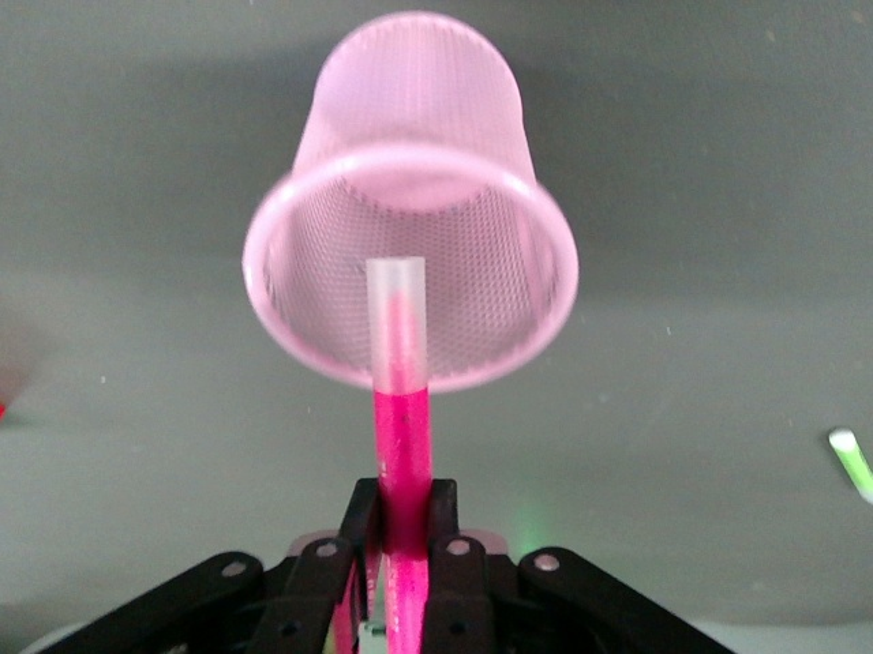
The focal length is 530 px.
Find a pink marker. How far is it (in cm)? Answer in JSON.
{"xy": [396, 279], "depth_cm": 13.3}
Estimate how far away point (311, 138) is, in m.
0.139
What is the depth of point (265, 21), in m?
0.182
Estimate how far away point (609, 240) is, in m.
0.256
